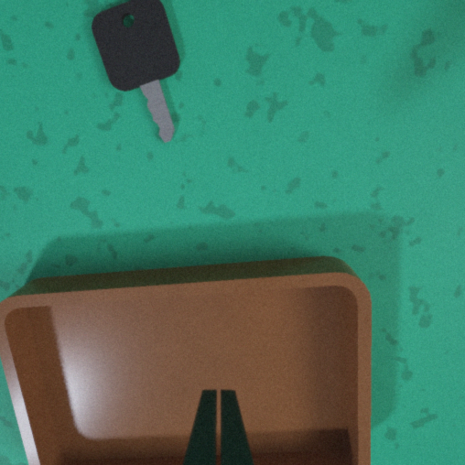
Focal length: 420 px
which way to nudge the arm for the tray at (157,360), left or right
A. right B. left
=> B
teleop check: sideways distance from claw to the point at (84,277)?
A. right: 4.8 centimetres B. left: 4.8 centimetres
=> B
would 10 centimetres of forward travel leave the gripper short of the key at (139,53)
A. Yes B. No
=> B
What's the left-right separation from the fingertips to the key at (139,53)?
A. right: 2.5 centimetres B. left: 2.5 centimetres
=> B
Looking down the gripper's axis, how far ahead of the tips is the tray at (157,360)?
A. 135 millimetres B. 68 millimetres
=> B
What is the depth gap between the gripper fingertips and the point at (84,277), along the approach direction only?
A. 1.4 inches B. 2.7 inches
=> B
